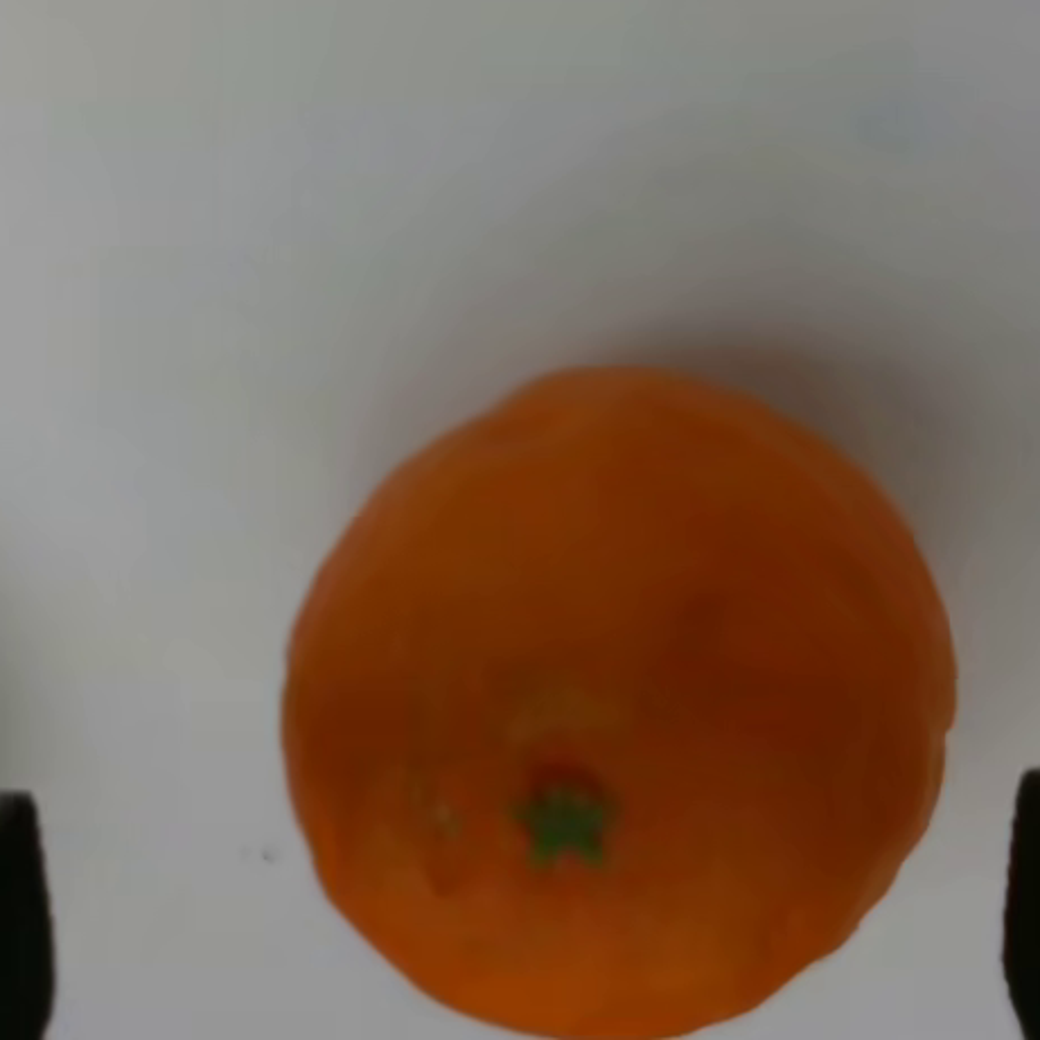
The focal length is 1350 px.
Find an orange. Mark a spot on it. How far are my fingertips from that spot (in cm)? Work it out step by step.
Where the fingertips would meet: at (528, 856), depth ~ 12.0 cm
Orange: at (621, 691), depth ~ 13.0 cm
Forward = object depth - fingertip depth = 13.0 - 12.0 = 1.0 cm
Right of the fingertips ~ 0.9 cm
Down from the fingertips ~ -1.3 cm
Total distance = sqrt(forward**2 + right**2 + down**2) = sqrt(1.0**2 + 0.9**2 + (-1.3)**2) = 1.9 cm
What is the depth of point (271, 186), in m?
0.170
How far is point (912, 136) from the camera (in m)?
0.161
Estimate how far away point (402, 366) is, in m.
0.175
